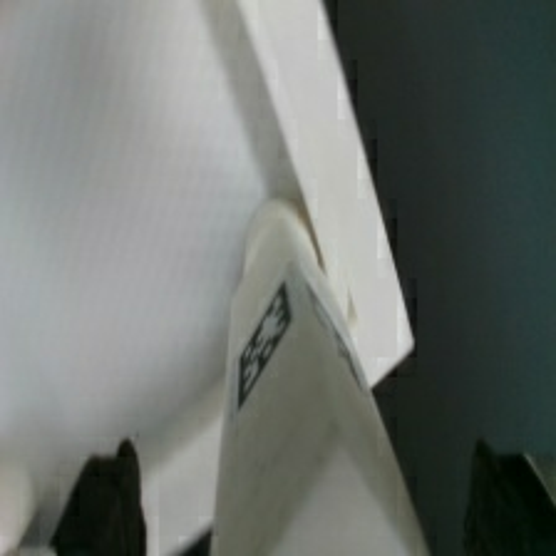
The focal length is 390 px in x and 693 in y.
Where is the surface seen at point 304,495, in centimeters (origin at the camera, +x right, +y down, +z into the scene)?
(0.3, 1.9, 6.1)

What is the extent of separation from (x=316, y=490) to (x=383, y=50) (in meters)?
0.154

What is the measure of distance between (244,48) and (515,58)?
0.131 meters

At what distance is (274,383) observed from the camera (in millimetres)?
90

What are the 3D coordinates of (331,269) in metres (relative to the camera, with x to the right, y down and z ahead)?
(0.022, -0.001, 0.173)

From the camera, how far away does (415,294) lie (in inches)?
8.22

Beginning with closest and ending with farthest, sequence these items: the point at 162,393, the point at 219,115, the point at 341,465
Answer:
the point at 341,465, the point at 219,115, the point at 162,393

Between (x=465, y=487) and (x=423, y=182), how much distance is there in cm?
11.0

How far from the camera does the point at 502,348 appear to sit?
0.219m

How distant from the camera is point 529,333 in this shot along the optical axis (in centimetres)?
21.9

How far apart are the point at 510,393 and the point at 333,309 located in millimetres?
147

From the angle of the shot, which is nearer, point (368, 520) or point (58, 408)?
point (368, 520)

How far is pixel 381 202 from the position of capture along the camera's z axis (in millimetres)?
198

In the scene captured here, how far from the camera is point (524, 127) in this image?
0.198 m

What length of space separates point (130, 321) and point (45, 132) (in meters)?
0.061

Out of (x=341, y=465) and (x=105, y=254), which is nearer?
(x=341, y=465)

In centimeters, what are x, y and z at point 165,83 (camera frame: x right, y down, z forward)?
(-5.3, -4.9, 18.0)

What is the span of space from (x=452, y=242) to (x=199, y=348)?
135mm

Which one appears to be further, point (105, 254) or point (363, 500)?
point (105, 254)

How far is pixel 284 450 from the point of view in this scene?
0.072 metres

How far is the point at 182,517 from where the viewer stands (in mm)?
188

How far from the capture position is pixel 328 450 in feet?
0.198

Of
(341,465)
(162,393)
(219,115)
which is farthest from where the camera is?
(162,393)
